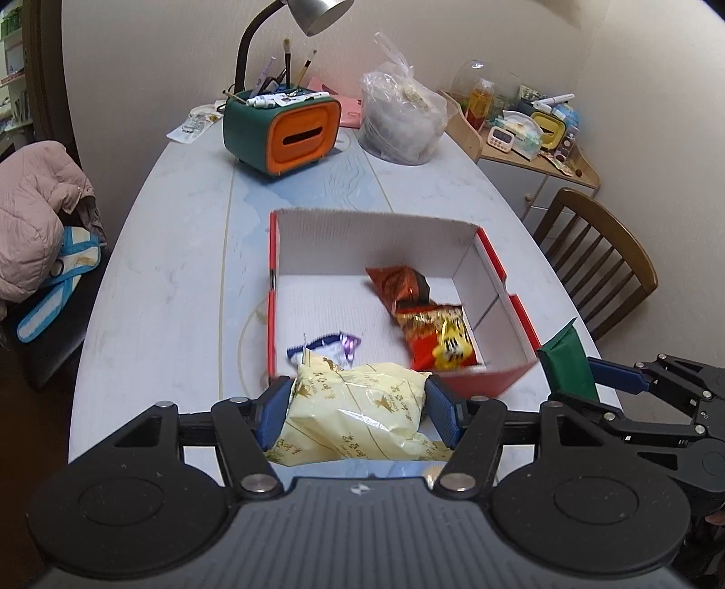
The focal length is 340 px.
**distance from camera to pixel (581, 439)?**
2.9 inches

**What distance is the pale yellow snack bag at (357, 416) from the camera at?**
4.8 inches

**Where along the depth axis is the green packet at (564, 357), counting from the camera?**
7.7 inches

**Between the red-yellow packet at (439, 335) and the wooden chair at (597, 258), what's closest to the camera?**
the red-yellow packet

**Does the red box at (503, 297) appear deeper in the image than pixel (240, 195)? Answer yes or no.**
no

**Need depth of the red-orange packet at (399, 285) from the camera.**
16.3 inches

